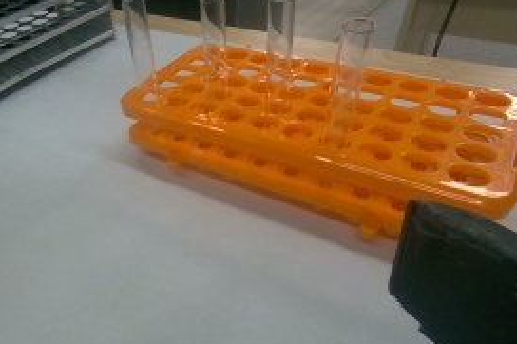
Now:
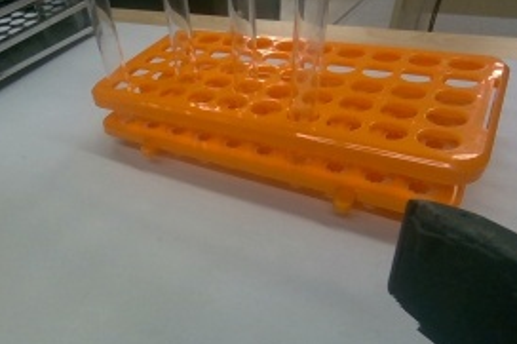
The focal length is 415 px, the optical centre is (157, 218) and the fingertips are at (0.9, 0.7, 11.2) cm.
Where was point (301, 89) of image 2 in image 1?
[333, 114]
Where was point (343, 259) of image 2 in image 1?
[367, 284]
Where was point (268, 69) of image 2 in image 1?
[299, 91]
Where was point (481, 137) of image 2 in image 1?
[510, 176]
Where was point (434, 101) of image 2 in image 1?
[463, 136]
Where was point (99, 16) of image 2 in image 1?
[137, 25]
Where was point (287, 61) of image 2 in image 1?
[317, 84]
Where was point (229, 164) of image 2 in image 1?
[254, 182]
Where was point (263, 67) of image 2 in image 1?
[293, 88]
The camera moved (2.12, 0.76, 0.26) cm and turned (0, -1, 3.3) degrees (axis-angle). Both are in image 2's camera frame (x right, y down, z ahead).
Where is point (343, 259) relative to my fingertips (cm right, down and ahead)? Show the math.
Same point in image 1: (367, 284)
Lens distortion: small
Corrected for the turn = (367, 284) rotated by (0, 1, -3.3) degrees = (380, 272)
Parallax in x = 380 - 343 = 37 px
Pixels from centre = 380 - 157 = 223 px
Depth = (focal length * move right - pixels from centre * move ahead) / parallax = (415 * 2.12 - 223 * 0.26) / 37 = (879.8 - 57.98) / 37 = 821.82 / 37 = 22.2 cm
Right of the camera = (x - centre x) * depth / focal length = (343 - 157) * 22.2 / 415 = 9.9 cm
Down from the camera = (y - centre y) * depth / focal length = (259 - 218) * 22.2 / 415 = 2.2 cm
From the fingertips = (right, down, depth) - fingertips = (9.9, 2.2, 22.2) - (0.9, 0.7, 11.2) = (9.0, 1.5, 11.0) cm
Between the fingers? no
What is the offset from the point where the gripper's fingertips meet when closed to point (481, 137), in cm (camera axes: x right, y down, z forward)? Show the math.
Same point in image 1: (510, 176)
Lens distortion: small
Corrected for the turn = (510, 176) rotated by (0, 1, -3.3) degrees = (520, 155)
Parallax in x = 520 - 481 = 39 px
Pixels from centre = 520 - 157 = 363 px
Depth = (focal length * move right - pixels from centre * move ahead) / parallax = (415 * 2.12 - 363 * 0.26) / 39 = (879.8 - 94.38) / 39 = 785.42 / 39 = 20.1 cm
Right of the camera ≈ 15.9 cm
Down from the camera ≈ -4.0 cm
From the fingertips = (right, down, depth) - fingertips = (15.9, -4.0, 20.1) - (0.9, 0.7, 11.2) = (15.0, -4.7, 8.9) cm
Between the fingers? no
